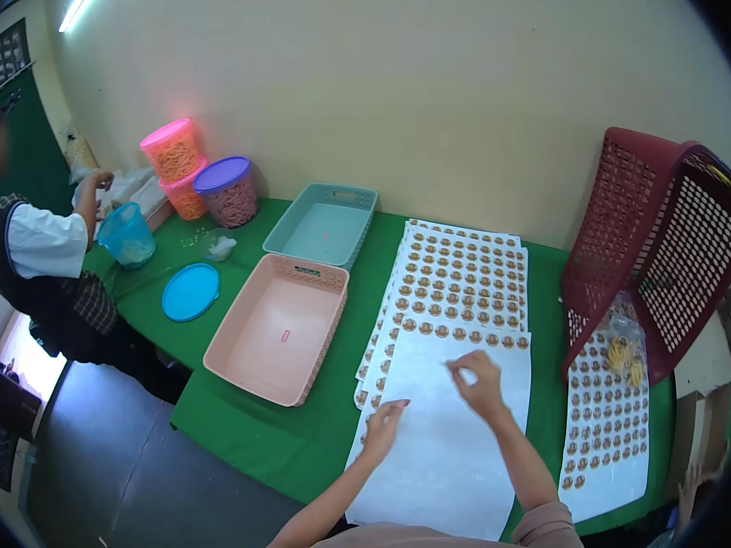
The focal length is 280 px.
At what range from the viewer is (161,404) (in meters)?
1.09

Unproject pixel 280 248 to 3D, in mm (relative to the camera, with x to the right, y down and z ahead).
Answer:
(-228, -68, 728)

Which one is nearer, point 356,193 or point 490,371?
point 490,371

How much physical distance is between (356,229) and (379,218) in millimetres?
97

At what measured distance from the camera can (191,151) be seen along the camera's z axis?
0.79m

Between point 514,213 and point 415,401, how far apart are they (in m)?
1.64

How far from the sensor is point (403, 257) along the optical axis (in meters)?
0.73

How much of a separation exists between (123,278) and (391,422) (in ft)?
3.06

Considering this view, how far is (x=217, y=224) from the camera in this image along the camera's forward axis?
0.84m

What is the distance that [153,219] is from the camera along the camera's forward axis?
3.004 ft

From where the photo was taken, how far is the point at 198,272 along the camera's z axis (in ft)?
2.38

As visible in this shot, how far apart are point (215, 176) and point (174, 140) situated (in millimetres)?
230

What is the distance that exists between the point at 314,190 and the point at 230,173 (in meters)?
0.28

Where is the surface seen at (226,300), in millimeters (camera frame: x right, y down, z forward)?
(-374, 75, 688)

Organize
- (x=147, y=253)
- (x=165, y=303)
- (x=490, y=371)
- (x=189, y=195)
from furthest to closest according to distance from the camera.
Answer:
(x=189, y=195), (x=147, y=253), (x=165, y=303), (x=490, y=371)

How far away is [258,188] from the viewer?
0.88 meters

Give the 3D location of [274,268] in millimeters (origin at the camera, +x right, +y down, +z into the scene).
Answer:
(-225, -12, 673)

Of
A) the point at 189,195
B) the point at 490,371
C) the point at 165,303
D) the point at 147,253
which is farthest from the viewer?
the point at 189,195

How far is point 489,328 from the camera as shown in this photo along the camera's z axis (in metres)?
0.59

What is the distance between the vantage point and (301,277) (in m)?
0.68

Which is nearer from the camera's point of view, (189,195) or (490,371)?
(490,371)

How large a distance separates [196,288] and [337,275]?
1.357 ft
